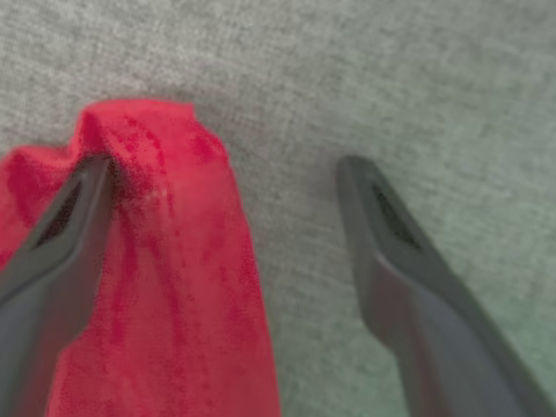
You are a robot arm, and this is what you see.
> Tell me the distance between the camera and pixel (99, 129). Report lengths in mm. Roughly is fine. Number only.
93
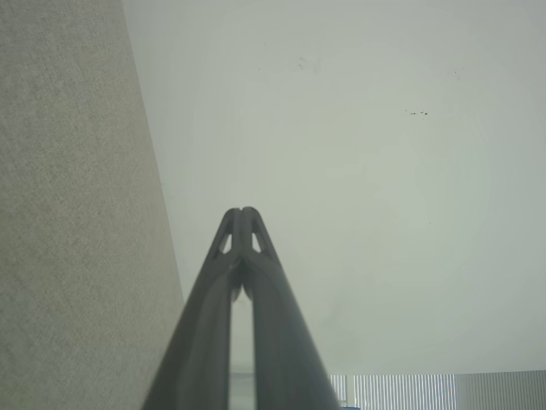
> Tell me the distance between the camera and pixel (365, 138). Report lengths in mm. Roughly is fine. Number only.
593
